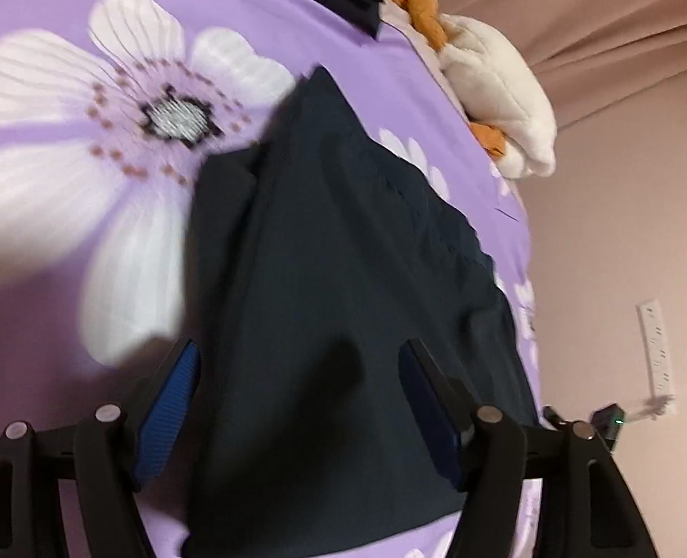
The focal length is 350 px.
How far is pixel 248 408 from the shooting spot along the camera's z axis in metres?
0.127

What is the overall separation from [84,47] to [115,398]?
177 millimetres

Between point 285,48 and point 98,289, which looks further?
point 285,48

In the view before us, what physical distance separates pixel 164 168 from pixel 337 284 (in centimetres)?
10.7

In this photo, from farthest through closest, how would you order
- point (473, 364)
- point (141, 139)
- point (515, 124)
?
point (515, 124) > point (473, 364) > point (141, 139)

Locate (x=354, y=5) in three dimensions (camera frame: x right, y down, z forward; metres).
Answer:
(0.025, -0.342, 0.333)

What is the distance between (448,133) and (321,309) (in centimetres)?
51.9

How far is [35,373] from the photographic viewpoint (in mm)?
79

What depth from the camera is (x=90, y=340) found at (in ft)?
0.328

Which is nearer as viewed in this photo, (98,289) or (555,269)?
(98,289)

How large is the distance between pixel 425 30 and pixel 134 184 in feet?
2.326

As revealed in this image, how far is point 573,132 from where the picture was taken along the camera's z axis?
121.6 cm

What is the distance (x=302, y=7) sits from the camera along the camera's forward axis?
1.021ft

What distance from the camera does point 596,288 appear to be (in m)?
1.020

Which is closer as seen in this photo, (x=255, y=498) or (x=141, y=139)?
(x=255, y=498)

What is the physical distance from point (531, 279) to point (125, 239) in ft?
4.507

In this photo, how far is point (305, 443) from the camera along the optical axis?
13.9 centimetres

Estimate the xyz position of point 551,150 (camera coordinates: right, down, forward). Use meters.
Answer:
(0.545, -0.312, 0.720)

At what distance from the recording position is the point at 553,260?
3.837 ft

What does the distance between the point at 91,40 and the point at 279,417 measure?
218mm

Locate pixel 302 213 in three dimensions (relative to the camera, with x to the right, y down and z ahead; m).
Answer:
(-0.022, -0.035, 0.181)

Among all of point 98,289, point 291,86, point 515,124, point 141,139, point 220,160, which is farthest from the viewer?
point 515,124

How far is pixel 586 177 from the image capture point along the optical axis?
113.7 centimetres
